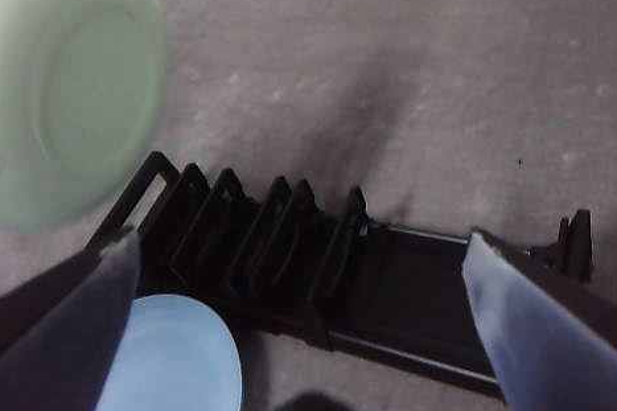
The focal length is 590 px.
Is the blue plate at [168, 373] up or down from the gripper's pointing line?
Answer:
Down.
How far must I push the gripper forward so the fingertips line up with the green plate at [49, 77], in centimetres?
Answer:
18.0 centimetres.
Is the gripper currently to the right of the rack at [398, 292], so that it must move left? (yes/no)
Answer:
No.
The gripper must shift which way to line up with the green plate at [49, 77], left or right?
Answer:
Left.
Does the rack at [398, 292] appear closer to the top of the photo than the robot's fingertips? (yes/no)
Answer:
No.
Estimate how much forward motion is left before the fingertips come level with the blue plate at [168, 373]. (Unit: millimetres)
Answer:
286 millimetres.
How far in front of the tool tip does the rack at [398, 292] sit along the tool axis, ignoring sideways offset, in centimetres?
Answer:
29.1 centimetres.
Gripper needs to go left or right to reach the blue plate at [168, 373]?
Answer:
Left.
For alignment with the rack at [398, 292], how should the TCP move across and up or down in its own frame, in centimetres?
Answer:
Right 7.8 centimetres, then down 23.2 centimetres.
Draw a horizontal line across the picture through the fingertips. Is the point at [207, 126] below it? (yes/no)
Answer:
No.
